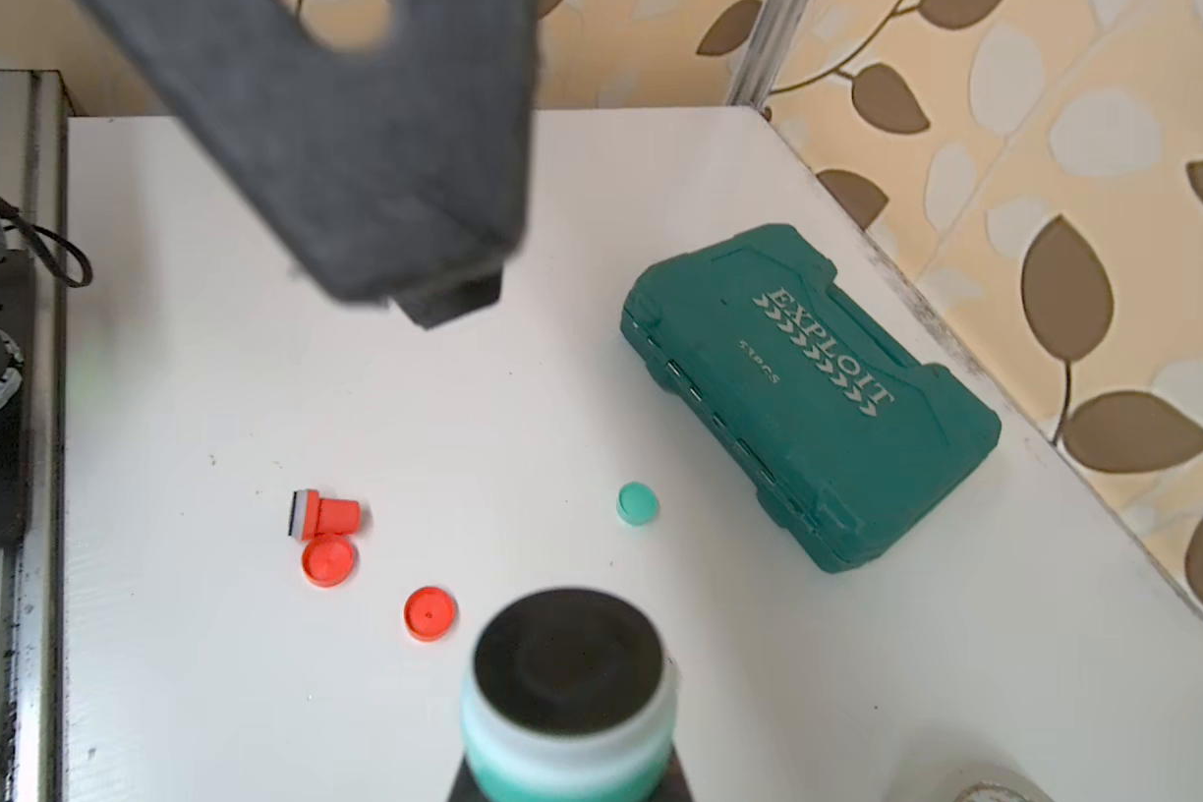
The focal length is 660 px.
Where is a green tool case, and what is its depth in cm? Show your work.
Position in the image: (813, 399)
Opposite edges: (678, 256), (928, 511)
Apparent size = sqrt((928 - 678)**2 + (511 - 256)**2) = 357 px
True size ~ 23.8 cm
Depth = focal length * true size / apparent size = 660 * 23.8 / 357 = 44.0 cm
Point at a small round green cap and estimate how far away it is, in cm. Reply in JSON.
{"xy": [637, 505], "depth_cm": 43.0}
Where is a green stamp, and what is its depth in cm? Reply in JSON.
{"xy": [566, 766], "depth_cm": 7.4}
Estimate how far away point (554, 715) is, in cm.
7.7
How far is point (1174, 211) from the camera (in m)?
0.48
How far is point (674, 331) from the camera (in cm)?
45.8
